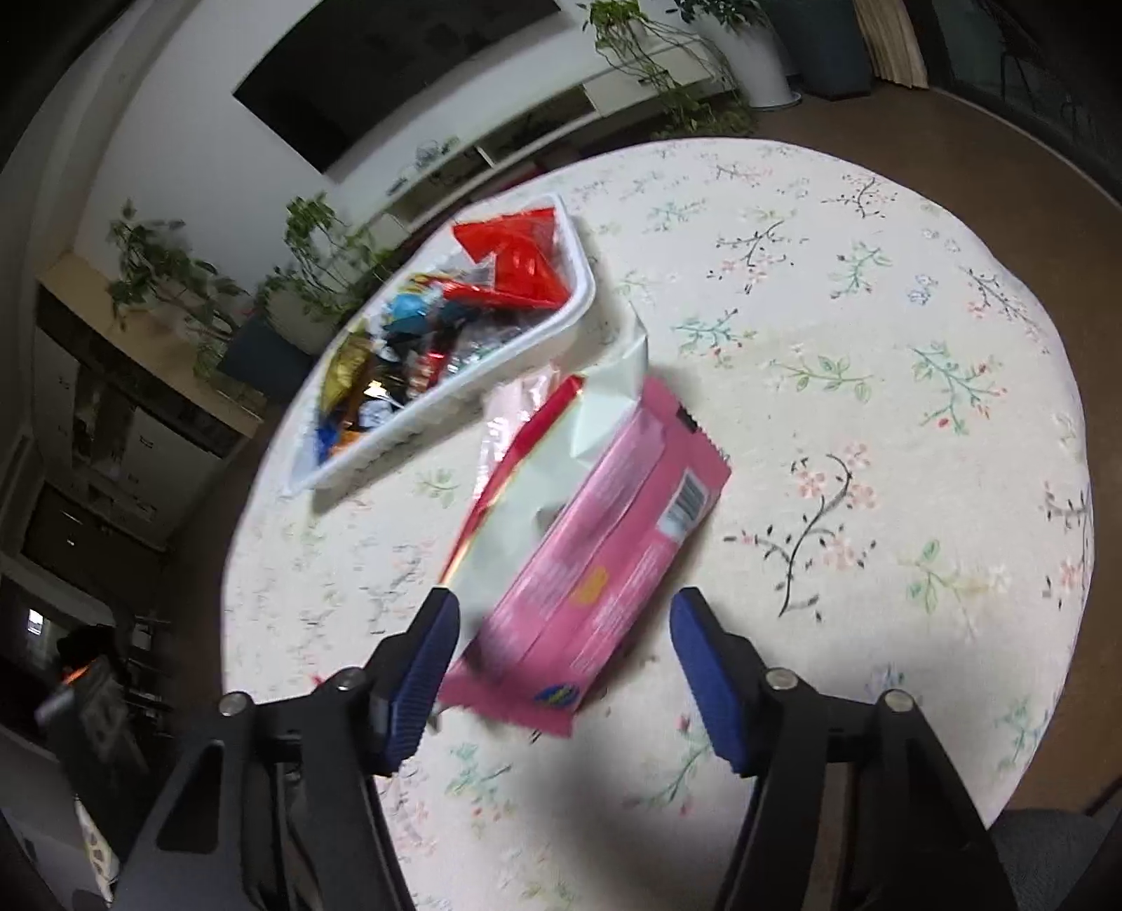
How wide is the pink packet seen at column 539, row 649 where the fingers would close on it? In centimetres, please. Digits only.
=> 3.6
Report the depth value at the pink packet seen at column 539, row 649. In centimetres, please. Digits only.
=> 12.0
